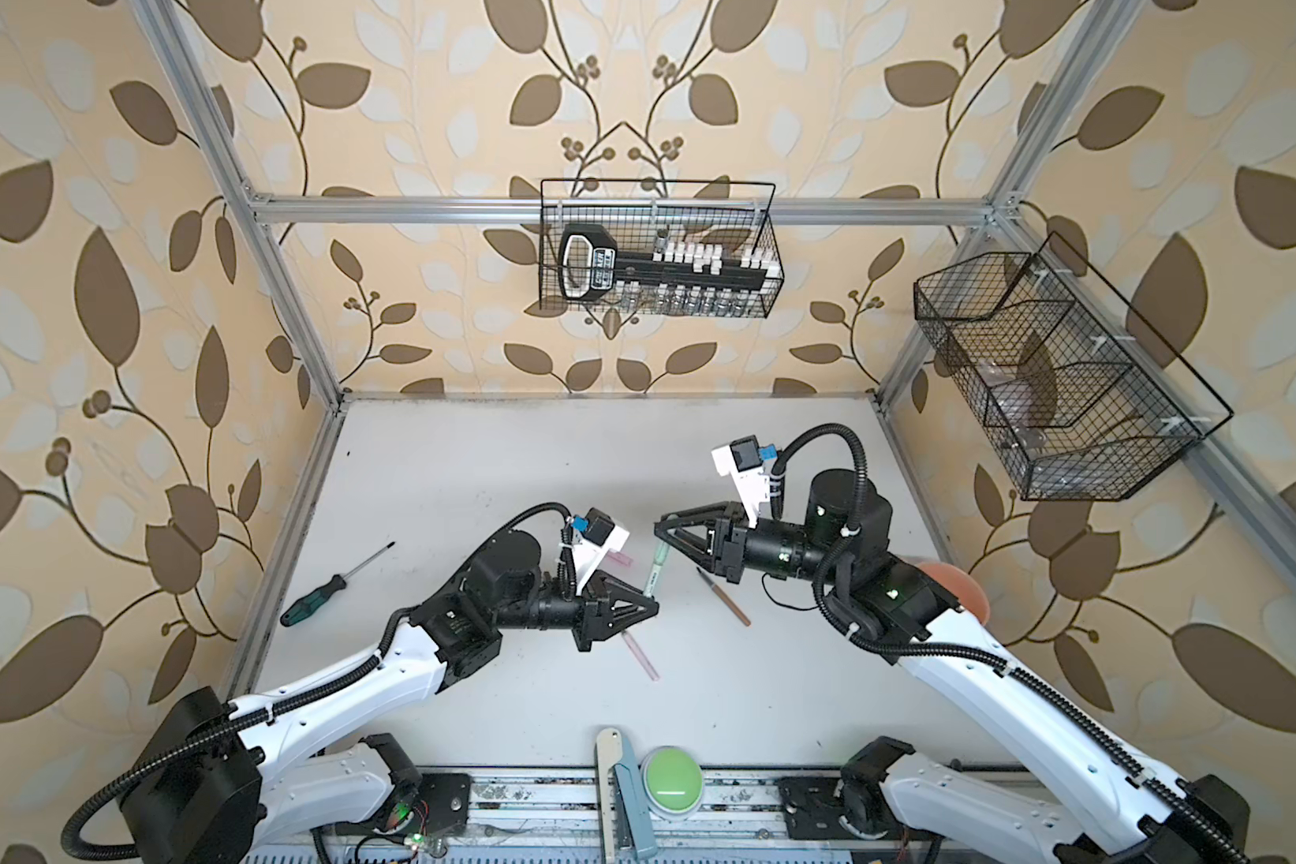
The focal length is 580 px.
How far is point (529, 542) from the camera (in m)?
0.602
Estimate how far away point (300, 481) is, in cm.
115.2
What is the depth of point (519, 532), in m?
0.609
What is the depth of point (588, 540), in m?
0.638
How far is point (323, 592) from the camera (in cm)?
93.2
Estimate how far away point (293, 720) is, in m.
0.455
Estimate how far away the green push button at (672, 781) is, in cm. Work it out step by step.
Real size ≈ 7.7 cm
Opposite edges: (643, 781), (702, 781)
Size in the image = 702 − 643 = 59 px
Distance from the camera = focal length × real size / size in the image = 580 × 7.7 / 59 = 75.7 cm
